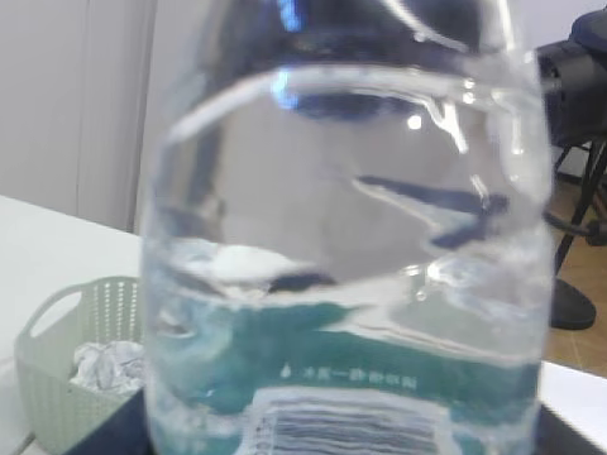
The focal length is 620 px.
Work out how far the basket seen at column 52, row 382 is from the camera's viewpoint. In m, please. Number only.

0.442

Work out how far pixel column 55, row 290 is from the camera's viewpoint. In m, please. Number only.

0.681

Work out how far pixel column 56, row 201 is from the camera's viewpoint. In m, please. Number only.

1.515

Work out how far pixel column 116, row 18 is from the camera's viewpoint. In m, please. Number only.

1.543

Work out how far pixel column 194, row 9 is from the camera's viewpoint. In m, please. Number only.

1.657

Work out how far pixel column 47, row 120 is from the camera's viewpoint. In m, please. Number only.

1.394

